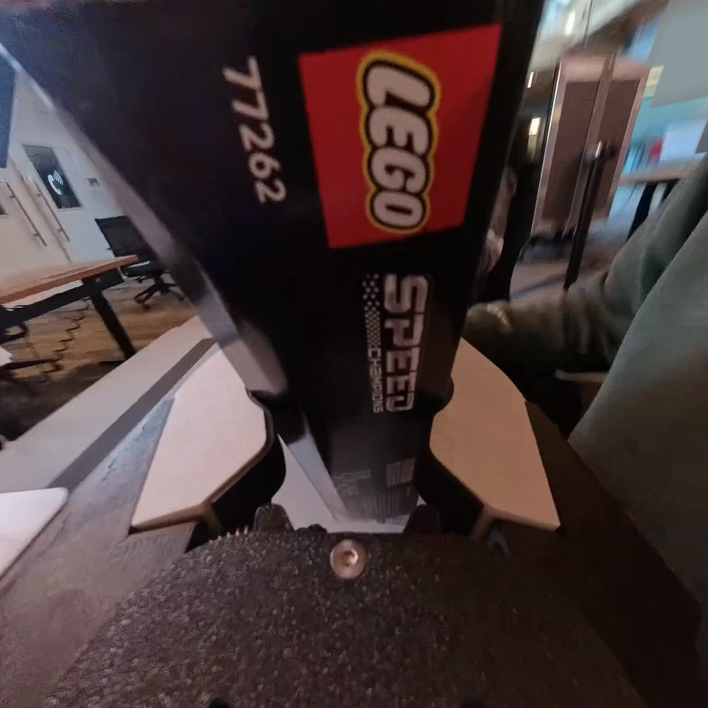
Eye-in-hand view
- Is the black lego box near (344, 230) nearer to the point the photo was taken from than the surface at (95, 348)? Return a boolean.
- true
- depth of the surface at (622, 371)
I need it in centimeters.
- 24.0 cm
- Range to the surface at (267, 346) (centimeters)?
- 6.2 cm
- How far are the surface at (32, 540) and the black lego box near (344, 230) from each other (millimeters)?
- 474 mm
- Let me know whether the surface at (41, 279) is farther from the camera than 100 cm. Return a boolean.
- true
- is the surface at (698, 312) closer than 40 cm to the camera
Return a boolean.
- true
